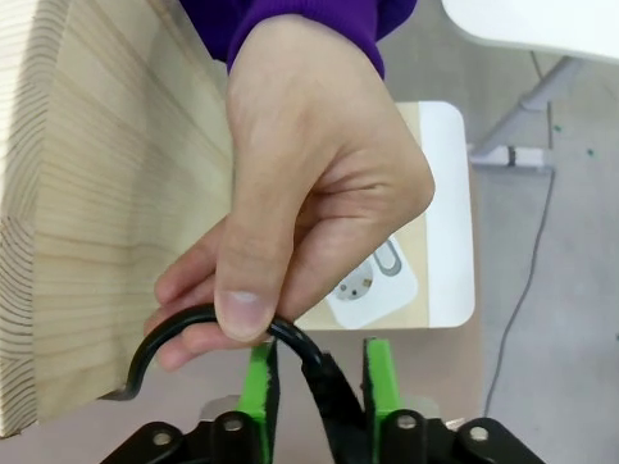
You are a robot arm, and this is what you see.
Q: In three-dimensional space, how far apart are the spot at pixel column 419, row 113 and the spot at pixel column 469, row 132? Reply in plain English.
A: approx 1.010 metres
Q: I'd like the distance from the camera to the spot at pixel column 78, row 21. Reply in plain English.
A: It's roughly 0.132 metres from the lens.
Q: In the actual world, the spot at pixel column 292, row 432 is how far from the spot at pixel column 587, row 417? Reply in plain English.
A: I'd say 1.261 metres.
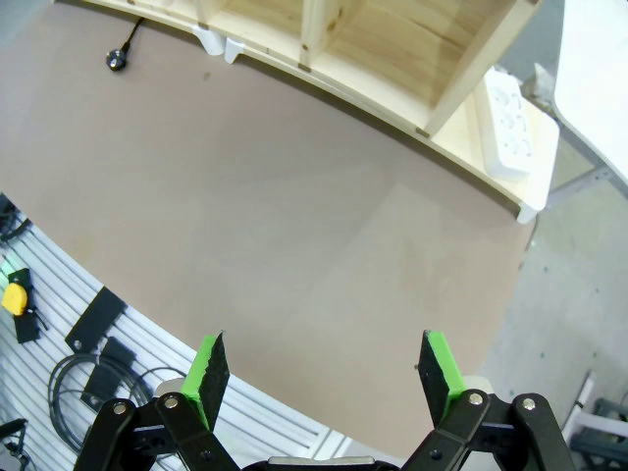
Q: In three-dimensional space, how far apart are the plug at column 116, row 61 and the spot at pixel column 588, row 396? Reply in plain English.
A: approx 2.276 metres
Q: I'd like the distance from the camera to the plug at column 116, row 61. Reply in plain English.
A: It's roughly 0.487 metres from the lens.
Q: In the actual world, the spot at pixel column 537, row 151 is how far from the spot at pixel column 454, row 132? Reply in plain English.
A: I'd say 0.156 metres.
